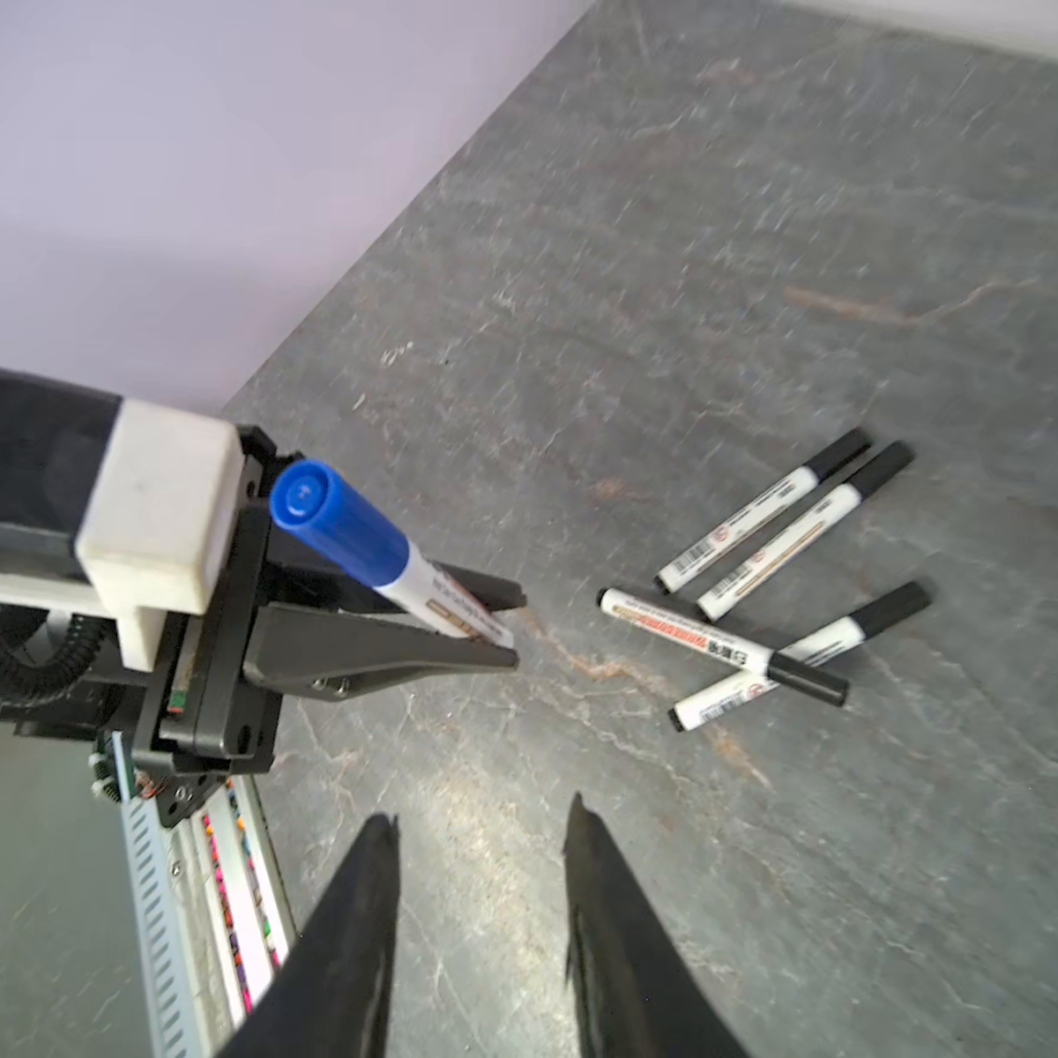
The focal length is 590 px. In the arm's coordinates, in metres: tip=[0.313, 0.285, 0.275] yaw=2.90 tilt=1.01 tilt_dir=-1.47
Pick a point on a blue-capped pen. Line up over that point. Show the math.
Blue-capped pen: at (355, 540)
Spot straight below the gripper: (718, 829)
Gap right in the image ≈ -0.020 m
Gap up in the image ≈ 0.050 m
Image right, in the arm's axes = (cos(yaw), sin(yaw)) = (cos(2.90), sin(2.90)) = (-0.971, 0.239)
Image up, in the arm's axes = (-sin(yaw), cos(yaw)) = (-0.239, -0.971)
Move = gap right × image right + gap up × image up = -0.020 × (-0.971, 0.239) + 0.050 × (-0.239, -0.971) = (0.007, -0.053) m
Goal = tip + move = (0.313, 0.285) + (0.007, -0.053) = (0.320, 0.232) m
Distance to move = √(0.007² + (-0.053)²) = 0.053 m
Lined up to begin with (within 0.02 m)? 0.053 ≥ 0.02, so no
